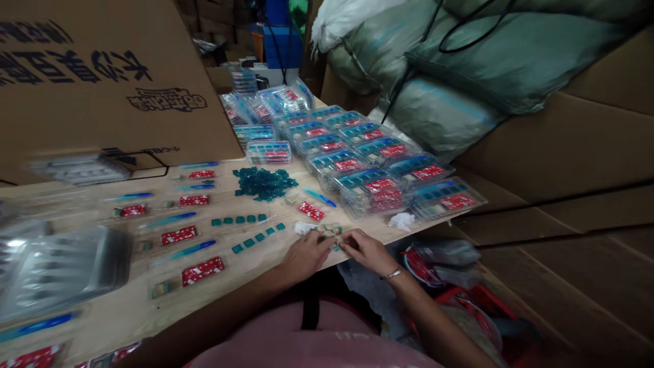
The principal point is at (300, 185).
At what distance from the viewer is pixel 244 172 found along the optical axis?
0.532 metres

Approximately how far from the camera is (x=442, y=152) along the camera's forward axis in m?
0.669

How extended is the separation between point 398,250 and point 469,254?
0.340m

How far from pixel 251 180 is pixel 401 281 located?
456 millimetres

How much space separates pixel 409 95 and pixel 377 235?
74.4cm

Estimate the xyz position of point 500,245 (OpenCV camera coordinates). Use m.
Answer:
(0.910, 0.365, 0.739)

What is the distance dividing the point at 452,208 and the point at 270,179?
0.479 m

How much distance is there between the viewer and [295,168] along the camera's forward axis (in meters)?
0.569

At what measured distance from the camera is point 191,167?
1.730ft

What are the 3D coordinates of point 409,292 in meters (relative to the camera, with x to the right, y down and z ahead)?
(0.189, 0.250, 0.284)

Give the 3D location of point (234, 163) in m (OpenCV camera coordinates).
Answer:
(-0.239, -0.103, 0.576)

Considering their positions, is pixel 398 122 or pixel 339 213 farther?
pixel 398 122

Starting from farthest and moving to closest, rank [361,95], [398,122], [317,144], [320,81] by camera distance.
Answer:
[320,81] → [361,95] → [398,122] → [317,144]

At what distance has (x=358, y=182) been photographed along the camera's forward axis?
0.402 meters

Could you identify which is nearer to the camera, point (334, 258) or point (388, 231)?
point (334, 258)

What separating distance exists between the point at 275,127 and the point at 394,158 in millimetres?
433

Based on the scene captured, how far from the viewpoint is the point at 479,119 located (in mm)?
548

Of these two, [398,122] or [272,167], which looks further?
[398,122]

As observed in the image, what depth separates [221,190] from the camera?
0.487 m

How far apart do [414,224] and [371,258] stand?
0.695ft

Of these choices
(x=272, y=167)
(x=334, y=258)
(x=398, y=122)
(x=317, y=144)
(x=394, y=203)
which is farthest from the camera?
(x=398, y=122)

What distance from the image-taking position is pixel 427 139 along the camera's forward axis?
2.208 feet

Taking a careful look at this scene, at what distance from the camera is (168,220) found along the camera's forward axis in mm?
414
